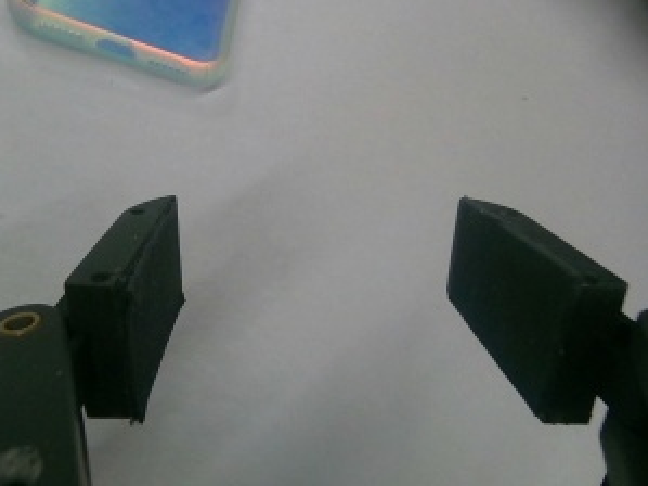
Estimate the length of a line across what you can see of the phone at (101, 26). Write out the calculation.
True span ≈ 7.2 cm
Edges: (24, 26), (230, 26)
Apparent span = 230 - 24 = 206 px
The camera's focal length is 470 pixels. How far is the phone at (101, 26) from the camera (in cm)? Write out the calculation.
Depth = focal length × true span / apparent span = 470 × 7.2 / 206 = 16.4 cm
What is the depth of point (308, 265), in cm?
15.6
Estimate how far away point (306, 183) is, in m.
0.168
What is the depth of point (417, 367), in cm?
15.5
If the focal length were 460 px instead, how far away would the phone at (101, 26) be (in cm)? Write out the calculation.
Depth = focal length × true span / apparent span = 460 × 7.2 / 206 = 16.1 cm
